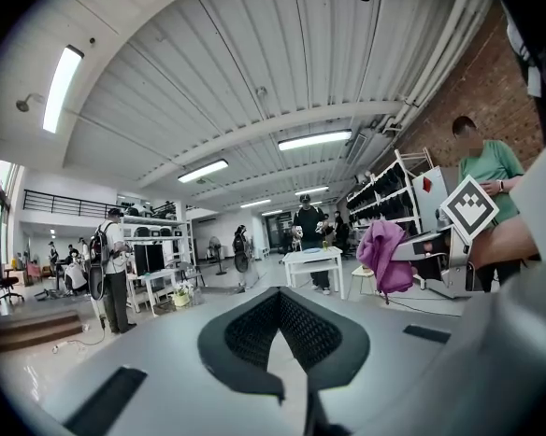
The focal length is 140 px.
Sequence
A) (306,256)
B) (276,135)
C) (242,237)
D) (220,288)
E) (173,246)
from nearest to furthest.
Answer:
(220,288), (306,256), (276,135), (242,237), (173,246)

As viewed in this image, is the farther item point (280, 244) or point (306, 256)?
point (280, 244)

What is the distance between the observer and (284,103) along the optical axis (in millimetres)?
1718

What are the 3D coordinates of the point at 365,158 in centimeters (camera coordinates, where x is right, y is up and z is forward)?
(228.9, 149.8, 299.2)

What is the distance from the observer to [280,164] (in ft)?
11.90

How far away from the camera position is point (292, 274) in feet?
6.37

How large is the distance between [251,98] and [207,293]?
240.1cm

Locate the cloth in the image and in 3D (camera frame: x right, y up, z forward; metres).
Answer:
[382, 252], at (0.193, -0.062, 0.208)

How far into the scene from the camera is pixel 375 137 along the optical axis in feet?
7.10

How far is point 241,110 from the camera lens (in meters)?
1.75

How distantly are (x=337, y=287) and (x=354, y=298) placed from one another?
1.321 ft

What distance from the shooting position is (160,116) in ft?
4.70

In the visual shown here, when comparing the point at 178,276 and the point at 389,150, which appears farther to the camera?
the point at 178,276

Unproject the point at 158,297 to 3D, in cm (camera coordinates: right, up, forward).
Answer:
(-245.5, -170.0, 233.3)

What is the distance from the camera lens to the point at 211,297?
111.3cm

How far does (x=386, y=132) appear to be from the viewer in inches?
78.13

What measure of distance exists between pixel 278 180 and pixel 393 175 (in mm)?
3362

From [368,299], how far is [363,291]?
0.27 meters
